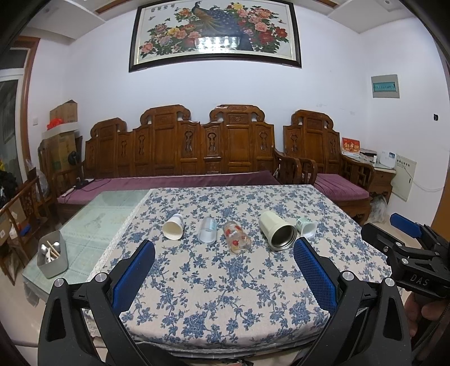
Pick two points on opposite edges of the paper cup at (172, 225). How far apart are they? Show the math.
Physical span ≈ 7.2 cm
Endpoints: (162, 225), (184, 227)
Span in pixels = √((184 − 162)² + (227 − 225)²) = 22 px
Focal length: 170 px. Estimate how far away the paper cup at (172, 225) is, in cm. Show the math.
Depth = focal length × physical span ÷ span in pixels = 170 × 7.2 ÷ 22 = 55.6 cm
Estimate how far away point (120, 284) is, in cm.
6.5
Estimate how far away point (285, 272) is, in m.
0.412
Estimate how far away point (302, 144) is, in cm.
158.2
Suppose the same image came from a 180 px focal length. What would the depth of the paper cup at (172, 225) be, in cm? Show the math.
Depth = focal length × physical span ÷ span in pixels = 180 × 7.2 ÷ 22 = 58.9 cm
